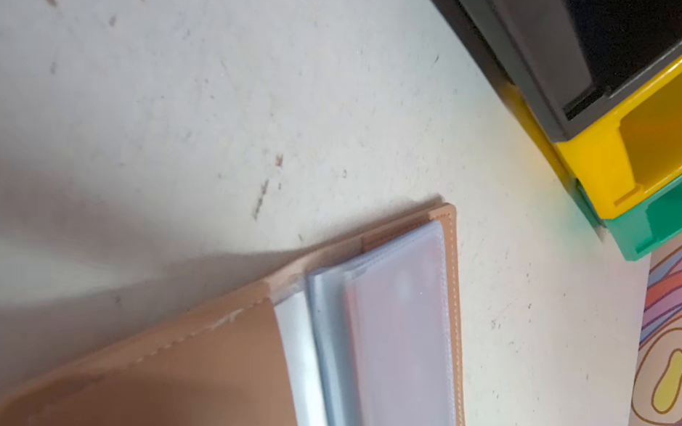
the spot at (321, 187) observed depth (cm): 14
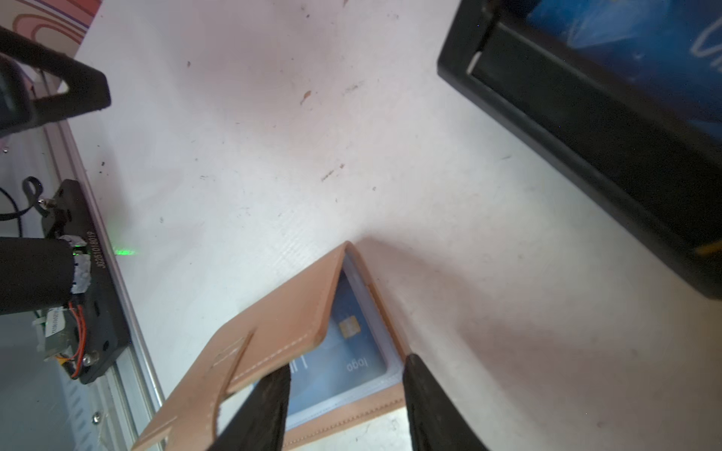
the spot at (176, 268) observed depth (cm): 21
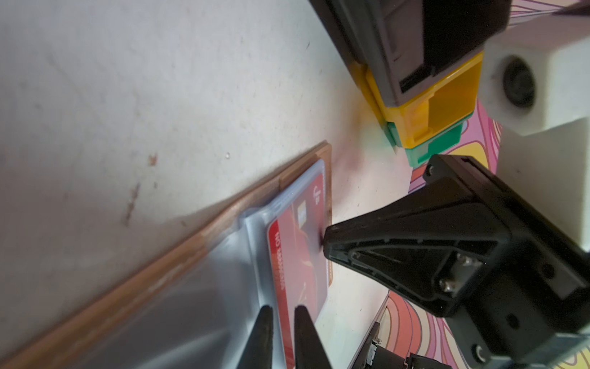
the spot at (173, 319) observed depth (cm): 7
